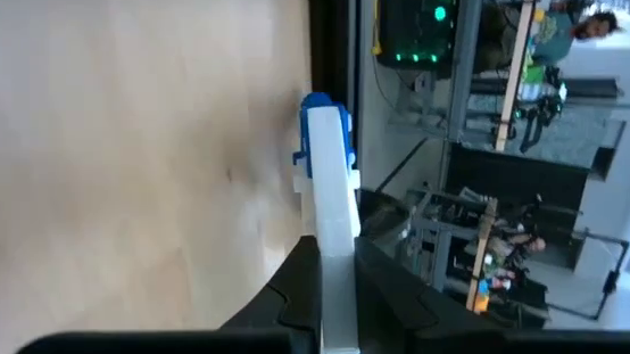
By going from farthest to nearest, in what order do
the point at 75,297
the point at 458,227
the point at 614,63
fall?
the point at 458,227 → the point at 614,63 → the point at 75,297

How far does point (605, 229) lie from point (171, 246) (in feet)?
11.443

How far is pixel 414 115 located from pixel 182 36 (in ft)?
10.293

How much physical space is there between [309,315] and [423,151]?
157.59 inches

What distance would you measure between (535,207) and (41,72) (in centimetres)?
345.4

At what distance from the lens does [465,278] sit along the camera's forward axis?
3.162 m

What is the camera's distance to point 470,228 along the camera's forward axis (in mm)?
3035

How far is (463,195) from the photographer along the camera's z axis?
3608mm

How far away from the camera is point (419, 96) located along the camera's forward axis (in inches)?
117.52

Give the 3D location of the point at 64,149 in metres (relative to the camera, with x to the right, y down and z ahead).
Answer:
(-0.060, -0.007, 0.086)

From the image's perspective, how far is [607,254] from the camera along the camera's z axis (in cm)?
282.6

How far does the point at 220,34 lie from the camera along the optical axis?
0.406 feet

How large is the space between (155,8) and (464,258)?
10.981 ft

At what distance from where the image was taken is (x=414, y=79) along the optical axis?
9.654ft

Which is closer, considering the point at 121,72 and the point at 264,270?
the point at 121,72

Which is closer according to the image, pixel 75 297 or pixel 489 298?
pixel 75 297

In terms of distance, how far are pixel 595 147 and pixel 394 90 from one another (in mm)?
1454

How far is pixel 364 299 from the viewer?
8.0 centimetres

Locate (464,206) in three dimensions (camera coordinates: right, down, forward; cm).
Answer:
(133.2, 26.6, 331.0)

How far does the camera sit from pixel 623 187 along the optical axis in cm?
262.2

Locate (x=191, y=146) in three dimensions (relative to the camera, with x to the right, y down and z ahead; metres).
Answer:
(-0.041, -0.010, 0.121)

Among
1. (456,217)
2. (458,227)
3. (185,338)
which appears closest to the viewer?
(185,338)

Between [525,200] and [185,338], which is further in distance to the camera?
[525,200]
